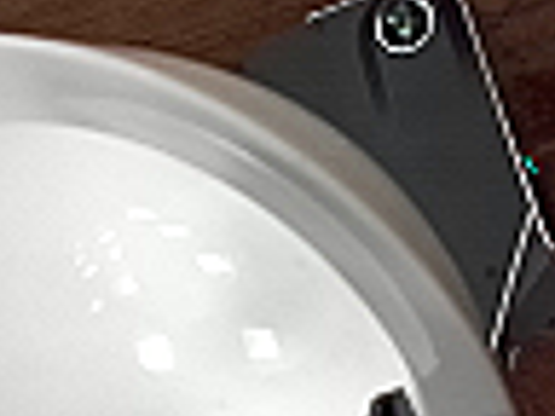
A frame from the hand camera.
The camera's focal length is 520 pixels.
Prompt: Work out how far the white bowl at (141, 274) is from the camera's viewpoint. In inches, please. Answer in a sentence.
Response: The white bowl at (141, 274) lies at roughly 7 in from the camera.

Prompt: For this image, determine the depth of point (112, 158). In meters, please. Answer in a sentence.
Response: Measured from the camera, point (112, 158) is 0.15 m away.

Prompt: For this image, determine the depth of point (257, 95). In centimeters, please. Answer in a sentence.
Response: Point (257, 95) sits 13 cm from the camera.

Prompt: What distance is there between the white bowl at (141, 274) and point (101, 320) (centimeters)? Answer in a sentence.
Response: Measured point to point, the white bowl at (141, 274) and point (101, 320) are 2 cm apart.

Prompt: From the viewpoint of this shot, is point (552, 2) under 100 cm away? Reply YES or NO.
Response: YES

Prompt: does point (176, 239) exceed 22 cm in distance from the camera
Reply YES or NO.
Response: NO

